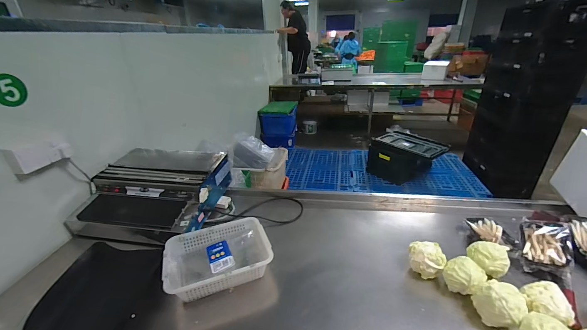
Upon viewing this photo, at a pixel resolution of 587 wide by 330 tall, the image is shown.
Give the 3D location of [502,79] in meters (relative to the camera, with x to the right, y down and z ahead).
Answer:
(1.779, -0.731, 2.222)

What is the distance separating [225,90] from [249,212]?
1266 mm

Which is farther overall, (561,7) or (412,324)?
(561,7)

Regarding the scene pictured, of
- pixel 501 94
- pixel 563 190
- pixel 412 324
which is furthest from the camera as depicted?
pixel 501 94

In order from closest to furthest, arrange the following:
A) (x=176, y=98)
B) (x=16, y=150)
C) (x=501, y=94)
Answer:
(x=16, y=150) < (x=176, y=98) < (x=501, y=94)

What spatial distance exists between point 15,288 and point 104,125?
2.189 ft

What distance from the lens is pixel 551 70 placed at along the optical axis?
1887 mm

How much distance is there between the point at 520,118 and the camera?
2.108 meters

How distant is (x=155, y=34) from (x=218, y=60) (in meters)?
0.478

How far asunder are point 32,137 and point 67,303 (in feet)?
1.721

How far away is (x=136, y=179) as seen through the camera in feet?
3.620

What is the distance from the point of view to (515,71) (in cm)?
208.0

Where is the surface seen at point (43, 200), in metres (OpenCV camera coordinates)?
(-0.854, 0.120, 0.891)

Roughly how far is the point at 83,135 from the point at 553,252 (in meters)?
1.675

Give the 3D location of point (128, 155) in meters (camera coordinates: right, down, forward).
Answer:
(-0.785, -0.045, 1.243)

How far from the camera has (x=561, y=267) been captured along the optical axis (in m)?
0.758

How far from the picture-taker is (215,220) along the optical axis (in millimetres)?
1071

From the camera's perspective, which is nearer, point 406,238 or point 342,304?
point 342,304

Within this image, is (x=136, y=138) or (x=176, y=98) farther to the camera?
(x=176, y=98)

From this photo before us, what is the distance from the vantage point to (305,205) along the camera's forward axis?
1144 mm

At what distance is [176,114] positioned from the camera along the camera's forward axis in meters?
1.605

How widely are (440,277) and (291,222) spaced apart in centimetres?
53.6

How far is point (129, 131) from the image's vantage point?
4.277ft
